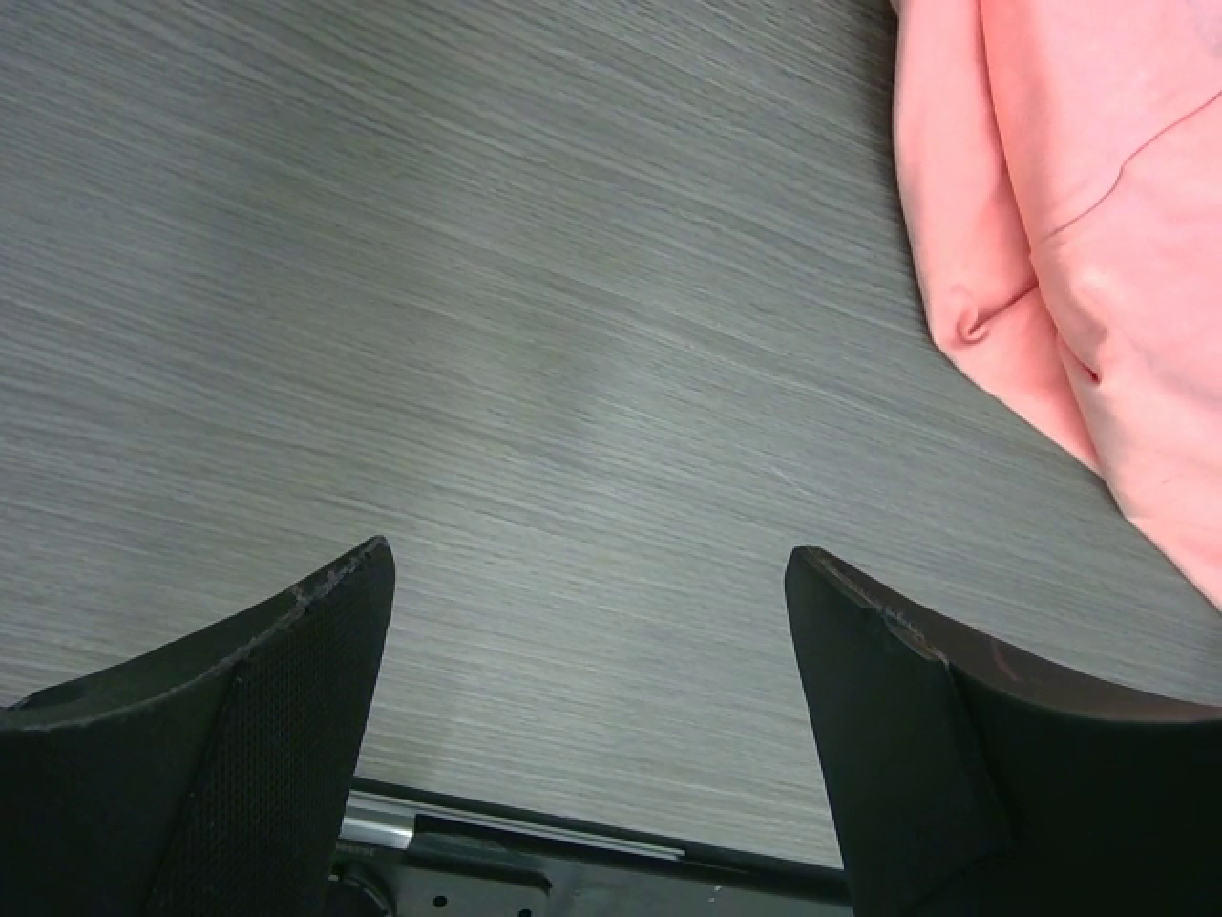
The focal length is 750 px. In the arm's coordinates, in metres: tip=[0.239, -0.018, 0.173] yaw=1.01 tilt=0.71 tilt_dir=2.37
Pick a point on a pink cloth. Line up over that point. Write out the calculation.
Pink cloth: pixel (1058, 123)
Where the gripper would land: (527, 436)
Error right in the image: about 0.204 m
Error up in the image: about 0.122 m
Image right, in the arm's axes = (cos(yaw), sin(yaw)) = (cos(1.01), sin(1.01)) = (0.532, 0.847)
Image up, in the arm's axes = (-sin(yaw), cos(yaw)) = (-0.847, 0.532)
Move = error right * image right + error up * image up = 0.204 * (0.532, 0.847) + 0.122 * (-0.847, 0.532) = (0.005, 0.238) m
Goal = tip + move = (0.239, -0.018) + (0.005, 0.238) = (0.244, 0.220) m
Distance to move = sqrt(0.005^2 + 0.238^2) = 0.238 m
Lined up to begin with (within 0.02 m)? 0.238 >= 0.02, so no
